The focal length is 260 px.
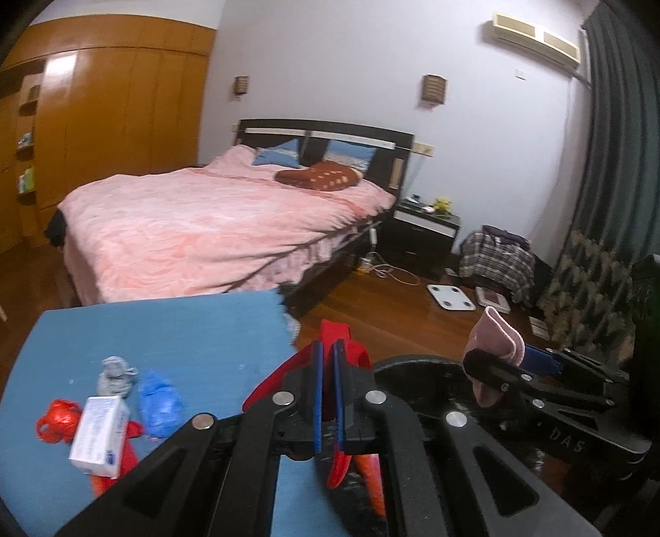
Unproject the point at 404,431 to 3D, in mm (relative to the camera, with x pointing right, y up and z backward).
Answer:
(21, -45, -60)

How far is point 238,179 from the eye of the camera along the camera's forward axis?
63.91 inches

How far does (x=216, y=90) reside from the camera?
2.54 metres

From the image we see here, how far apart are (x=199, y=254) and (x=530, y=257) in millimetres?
2077

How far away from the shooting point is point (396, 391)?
379 millimetres

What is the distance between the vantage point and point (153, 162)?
2.46 metres

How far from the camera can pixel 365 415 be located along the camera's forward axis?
7.2 centimetres

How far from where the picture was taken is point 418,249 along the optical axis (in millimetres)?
1805

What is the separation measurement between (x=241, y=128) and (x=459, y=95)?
2.26m

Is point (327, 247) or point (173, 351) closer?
point (173, 351)

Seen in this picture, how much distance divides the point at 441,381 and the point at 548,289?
1.82 metres

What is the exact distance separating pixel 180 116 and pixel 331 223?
2900 millimetres

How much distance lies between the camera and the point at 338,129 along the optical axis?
209.0cm

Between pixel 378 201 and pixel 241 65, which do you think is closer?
pixel 378 201

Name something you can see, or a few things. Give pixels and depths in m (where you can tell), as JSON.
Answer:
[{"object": "blue tabletop", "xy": [167, 330], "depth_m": 0.384}, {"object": "white box", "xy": [100, 436]}, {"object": "grey wad", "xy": [114, 375], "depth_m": 0.229}, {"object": "red crumpled bag", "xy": [56, 419]}, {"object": "blue crumpled bag", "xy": [158, 399], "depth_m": 0.235}]

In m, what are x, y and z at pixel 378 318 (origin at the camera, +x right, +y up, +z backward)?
(0.257, -0.262, -1.347)

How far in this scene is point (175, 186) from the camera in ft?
4.19

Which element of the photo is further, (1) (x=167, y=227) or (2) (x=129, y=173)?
(2) (x=129, y=173)
